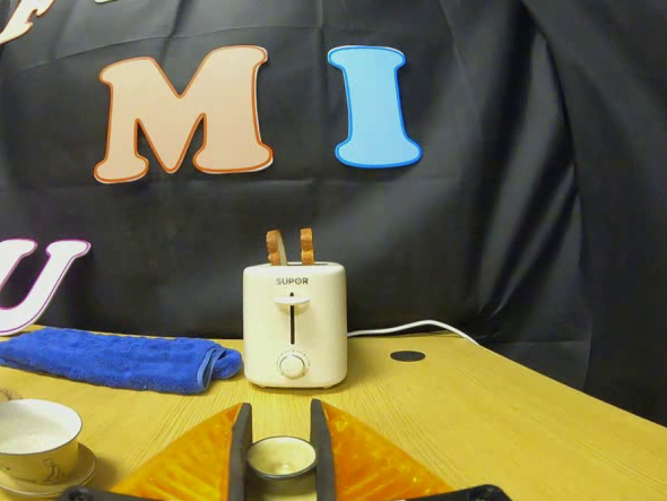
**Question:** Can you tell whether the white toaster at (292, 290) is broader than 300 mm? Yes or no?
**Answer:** no

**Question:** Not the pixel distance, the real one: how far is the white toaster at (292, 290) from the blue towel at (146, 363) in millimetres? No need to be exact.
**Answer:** 242 mm

